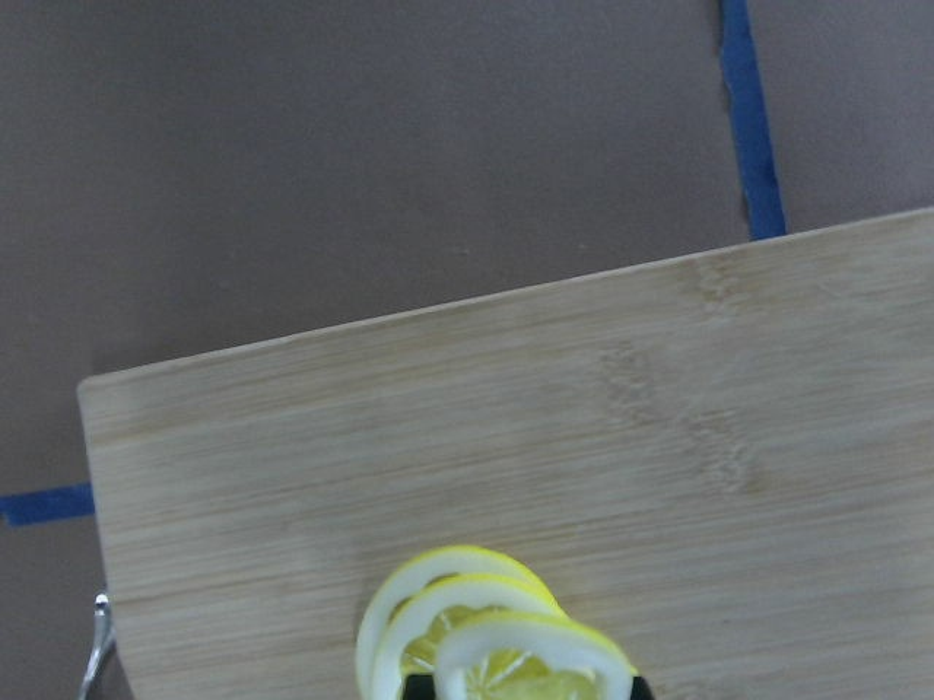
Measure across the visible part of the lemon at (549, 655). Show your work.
True span ~ 3.9 cm
Opposite edges: (437, 655), (623, 655)
Apparent span = 623 - 437 = 186 px
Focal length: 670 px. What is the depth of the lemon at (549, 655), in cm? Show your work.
Distance = focal length * true span / apparent span = 670 * 3.9 / 186 = 14.0 cm
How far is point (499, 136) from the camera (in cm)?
21.7
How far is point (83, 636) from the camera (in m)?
0.219
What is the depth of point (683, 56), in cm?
21.2
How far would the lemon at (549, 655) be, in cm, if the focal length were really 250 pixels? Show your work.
Distance = focal length * true span / apparent span = 250 * 3.9 / 186 = 5.2 cm
